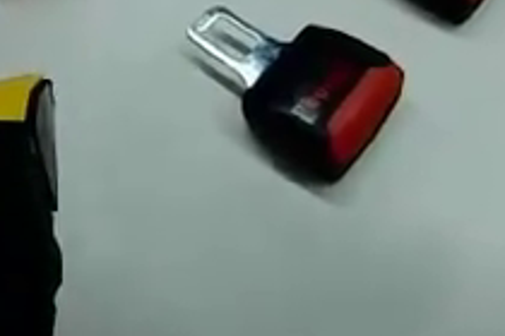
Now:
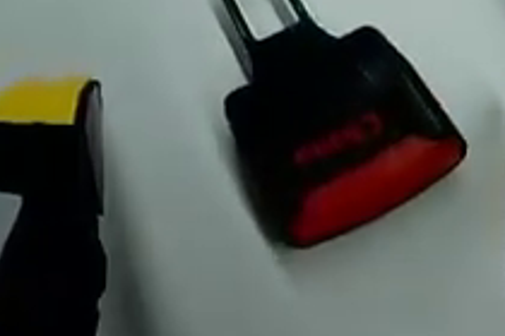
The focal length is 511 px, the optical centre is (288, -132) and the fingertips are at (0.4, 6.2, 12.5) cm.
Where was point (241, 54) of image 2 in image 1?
[228, 77]
